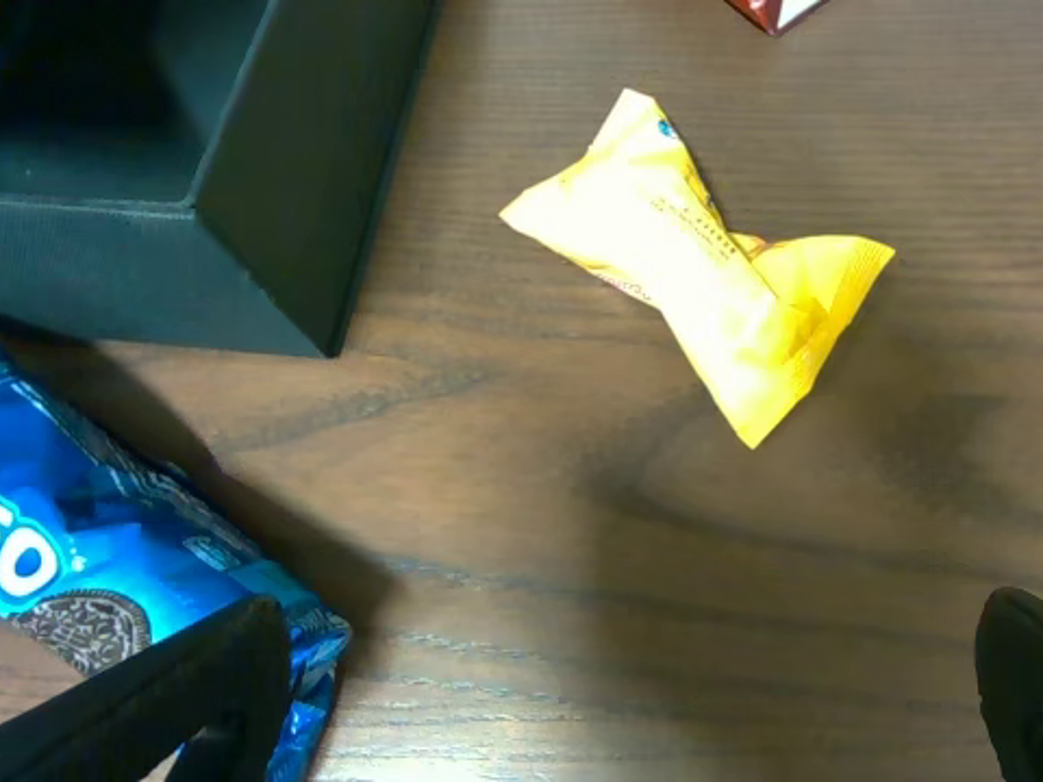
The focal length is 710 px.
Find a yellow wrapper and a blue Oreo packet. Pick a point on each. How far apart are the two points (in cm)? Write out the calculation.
Yellow wrapper: pixel (755, 300), depth ≈ 18.6 cm
Blue Oreo packet: pixel (85, 541), depth ≈ 16.5 cm
Offset across the image ≈ 17.3 cm
Depth offset = 18.6 - 16.5 = 2.1 cm
Distance = √(offset across the image² + depth offset²) = √(17.3² + 2.1²) = 17.4 cm
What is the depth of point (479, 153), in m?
0.26
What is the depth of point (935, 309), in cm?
22.8
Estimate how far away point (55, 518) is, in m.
0.17
